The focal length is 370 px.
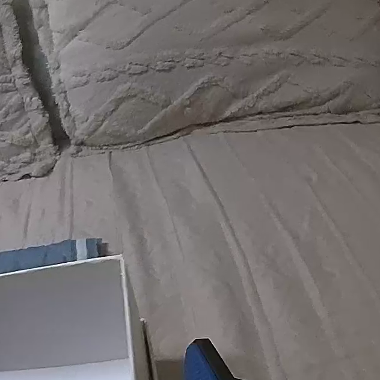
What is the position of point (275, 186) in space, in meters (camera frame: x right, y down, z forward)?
(0.114, -0.008, 0.487)

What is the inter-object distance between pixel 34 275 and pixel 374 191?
17.05 inches

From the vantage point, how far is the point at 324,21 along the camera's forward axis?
1.976 feet

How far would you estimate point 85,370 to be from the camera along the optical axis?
267 mm

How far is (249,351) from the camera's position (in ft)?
0.96

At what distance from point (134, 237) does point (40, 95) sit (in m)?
0.35

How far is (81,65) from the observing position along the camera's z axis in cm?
54.2

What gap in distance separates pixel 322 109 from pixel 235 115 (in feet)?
0.53

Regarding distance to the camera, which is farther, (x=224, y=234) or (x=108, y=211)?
(x=108, y=211)

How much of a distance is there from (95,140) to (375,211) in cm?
43.3

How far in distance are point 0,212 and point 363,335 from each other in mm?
491

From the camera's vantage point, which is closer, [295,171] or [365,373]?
[365,373]

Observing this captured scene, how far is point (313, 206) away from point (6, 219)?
0.41 metres

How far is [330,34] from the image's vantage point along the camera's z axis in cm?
60.5

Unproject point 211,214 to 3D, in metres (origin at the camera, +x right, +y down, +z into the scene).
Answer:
(0.026, 0.029, 0.450)

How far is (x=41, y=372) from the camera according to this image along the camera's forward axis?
26.3cm

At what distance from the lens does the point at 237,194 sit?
479 mm

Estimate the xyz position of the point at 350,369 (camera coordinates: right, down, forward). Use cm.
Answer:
(14.6, 13.9, 26.7)

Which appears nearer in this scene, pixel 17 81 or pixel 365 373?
pixel 365 373

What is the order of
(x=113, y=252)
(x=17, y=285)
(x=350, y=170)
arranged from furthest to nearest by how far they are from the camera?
(x=350, y=170)
(x=113, y=252)
(x=17, y=285)

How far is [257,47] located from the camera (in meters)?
0.58

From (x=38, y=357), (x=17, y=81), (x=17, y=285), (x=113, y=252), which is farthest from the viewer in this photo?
(x=17, y=81)

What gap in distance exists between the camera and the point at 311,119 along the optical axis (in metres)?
0.62
